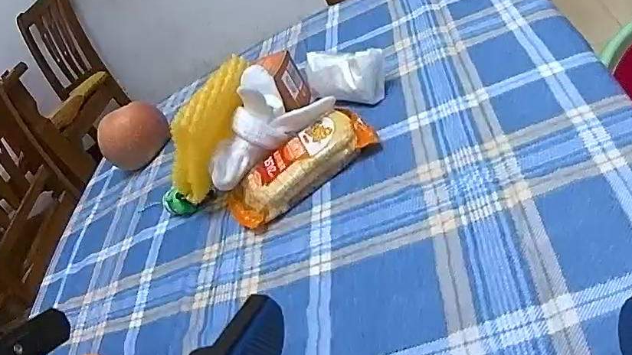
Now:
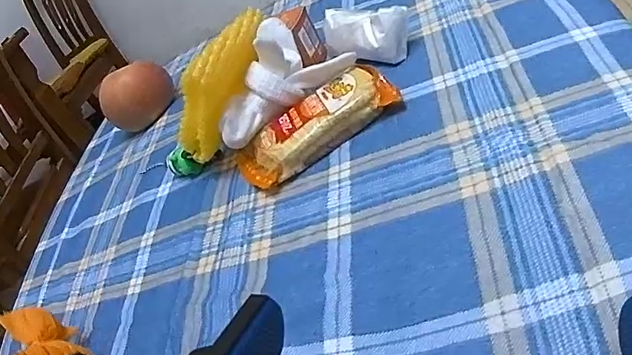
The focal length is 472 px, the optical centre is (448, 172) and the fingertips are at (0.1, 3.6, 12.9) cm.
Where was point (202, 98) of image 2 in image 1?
[192, 145]
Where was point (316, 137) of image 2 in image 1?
[298, 179]
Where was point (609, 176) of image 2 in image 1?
[569, 211]
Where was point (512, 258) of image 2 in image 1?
[476, 291]
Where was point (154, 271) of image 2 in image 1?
[153, 305]
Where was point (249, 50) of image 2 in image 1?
[234, 98]
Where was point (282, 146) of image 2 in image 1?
[267, 188]
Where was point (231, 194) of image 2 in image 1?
[223, 233]
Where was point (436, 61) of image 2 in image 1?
[411, 101]
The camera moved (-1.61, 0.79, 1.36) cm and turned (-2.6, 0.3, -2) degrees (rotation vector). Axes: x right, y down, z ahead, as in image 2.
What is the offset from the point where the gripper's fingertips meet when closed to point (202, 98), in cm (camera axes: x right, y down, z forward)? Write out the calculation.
In image 1: (192, 145)
Lens distortion: too large to triangulate
Depth ~ 23.2 cm
Right of the camera ~ -13.5 cm
Down from the camera ~ -4.1 cm
From the fingertips = (right, down, depth) - fingertips = (-13.5, -4.1, 23.2) - (0.1, 3.6, 12.9) = (-13.6, -7.7, 10.3) cm
Between the fingers? no
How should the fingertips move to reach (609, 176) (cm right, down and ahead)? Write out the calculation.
In image 1: (569, 211)
Lens distortion: too large to triangulate
Depth ~ 18.9 cm
Right of the camera ~ 6.7 cm
Down from the camera ~ 0.2 cm
From the fingertips = (right, down, depth) - fingertips = (6.7, 0.2, 18.9) - (0.1, 3.6, 12.9) = (6.6, -3.4, 6.0) cm
Between the fingers? no
